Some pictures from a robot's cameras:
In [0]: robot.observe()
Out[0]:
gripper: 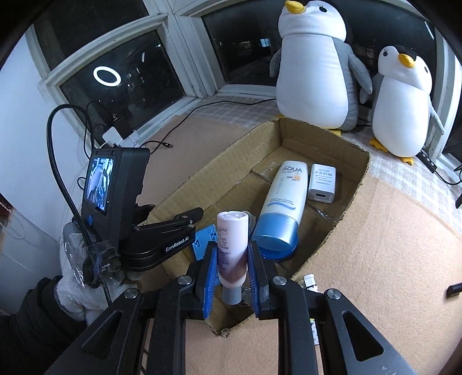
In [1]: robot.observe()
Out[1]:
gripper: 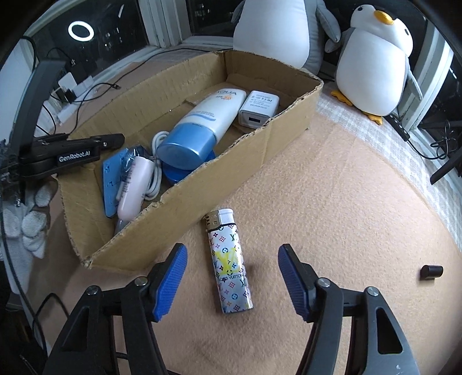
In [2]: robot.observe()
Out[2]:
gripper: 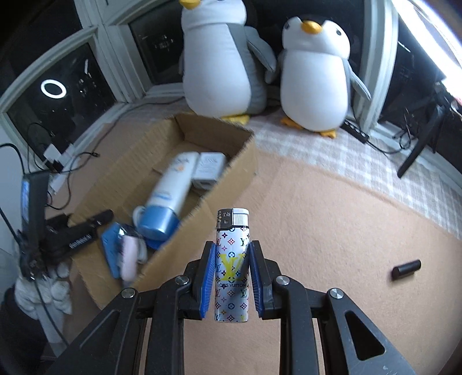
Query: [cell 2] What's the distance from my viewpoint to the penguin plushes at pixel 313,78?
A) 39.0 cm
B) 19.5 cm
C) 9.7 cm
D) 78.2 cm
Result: B
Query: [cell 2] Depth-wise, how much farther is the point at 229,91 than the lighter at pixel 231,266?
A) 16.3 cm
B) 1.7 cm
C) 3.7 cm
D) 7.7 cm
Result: A
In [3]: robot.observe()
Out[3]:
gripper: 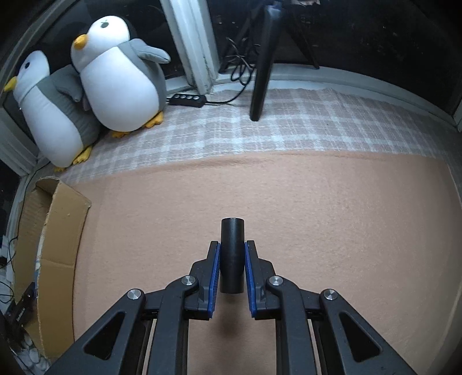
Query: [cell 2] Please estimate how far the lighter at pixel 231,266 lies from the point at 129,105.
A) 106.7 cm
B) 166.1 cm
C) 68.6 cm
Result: C
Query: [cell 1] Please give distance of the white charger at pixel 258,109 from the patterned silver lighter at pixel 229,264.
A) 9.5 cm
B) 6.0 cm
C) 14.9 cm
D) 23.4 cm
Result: C
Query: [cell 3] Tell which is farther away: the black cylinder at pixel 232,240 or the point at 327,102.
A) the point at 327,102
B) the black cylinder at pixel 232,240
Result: A
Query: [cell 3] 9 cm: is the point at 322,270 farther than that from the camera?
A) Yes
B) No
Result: A
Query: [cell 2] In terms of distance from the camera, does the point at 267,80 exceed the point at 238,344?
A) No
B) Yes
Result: B
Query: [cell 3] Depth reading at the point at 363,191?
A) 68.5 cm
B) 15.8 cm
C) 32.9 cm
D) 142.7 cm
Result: B
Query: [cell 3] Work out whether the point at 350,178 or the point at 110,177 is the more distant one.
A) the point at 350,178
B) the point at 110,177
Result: B
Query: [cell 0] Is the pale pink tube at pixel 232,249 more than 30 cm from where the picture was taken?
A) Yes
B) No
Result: B
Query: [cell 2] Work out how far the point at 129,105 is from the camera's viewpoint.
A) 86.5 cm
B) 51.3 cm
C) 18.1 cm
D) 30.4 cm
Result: B
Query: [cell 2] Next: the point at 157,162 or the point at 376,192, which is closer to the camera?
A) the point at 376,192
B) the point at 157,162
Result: A
